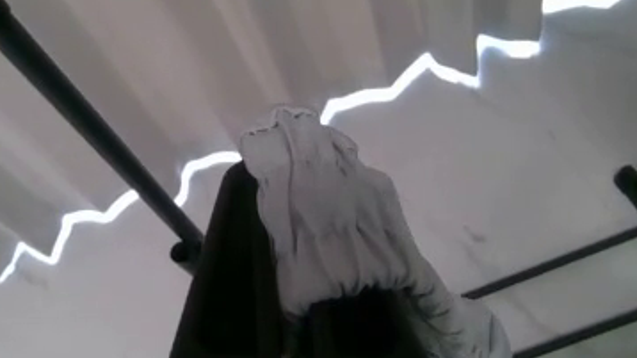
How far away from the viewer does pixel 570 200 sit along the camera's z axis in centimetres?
133.6

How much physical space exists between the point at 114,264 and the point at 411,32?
3.153 ft

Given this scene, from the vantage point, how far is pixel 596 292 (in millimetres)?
1229

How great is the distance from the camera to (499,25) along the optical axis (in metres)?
1.511

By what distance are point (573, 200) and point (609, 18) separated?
1.690 feet

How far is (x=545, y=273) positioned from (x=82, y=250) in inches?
44.85

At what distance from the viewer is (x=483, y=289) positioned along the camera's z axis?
1.266 meters

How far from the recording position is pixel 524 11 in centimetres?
147.5

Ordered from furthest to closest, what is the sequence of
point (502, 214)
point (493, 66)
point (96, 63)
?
point (493, 66) > point (502, 214) > point (96, 63)

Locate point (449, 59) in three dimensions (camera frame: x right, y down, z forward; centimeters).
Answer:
(31.8, -29.8, 152.9)

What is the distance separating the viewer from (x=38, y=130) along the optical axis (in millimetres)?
1228

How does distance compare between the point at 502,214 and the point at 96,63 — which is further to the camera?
the point at 502,214

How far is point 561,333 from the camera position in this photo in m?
1.202

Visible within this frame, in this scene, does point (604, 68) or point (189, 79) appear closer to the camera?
point (189, 79)

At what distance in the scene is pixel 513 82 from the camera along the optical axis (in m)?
1.514

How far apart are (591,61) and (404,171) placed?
513 mm

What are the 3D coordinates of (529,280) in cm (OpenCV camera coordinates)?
(42.2, 21.0, 126.3)

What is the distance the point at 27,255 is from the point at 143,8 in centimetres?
86.3

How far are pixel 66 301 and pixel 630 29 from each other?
1.566 metres

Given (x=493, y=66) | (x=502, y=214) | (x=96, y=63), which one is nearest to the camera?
(x=96, y=63)

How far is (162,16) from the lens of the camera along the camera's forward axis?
1139 mm

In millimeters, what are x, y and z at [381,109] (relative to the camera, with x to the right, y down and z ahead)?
(156, -179, 1554)
